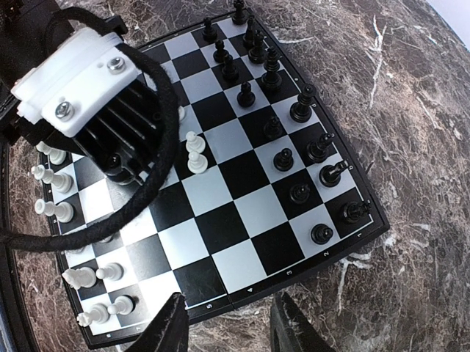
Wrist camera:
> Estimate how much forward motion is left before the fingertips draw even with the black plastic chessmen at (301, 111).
About 138 mm.
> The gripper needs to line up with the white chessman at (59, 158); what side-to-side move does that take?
166 mm to the left.
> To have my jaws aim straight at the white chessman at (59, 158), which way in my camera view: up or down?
Up.
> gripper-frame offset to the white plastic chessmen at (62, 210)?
147 mm to the left, 22 mm down, 95 mm forward.
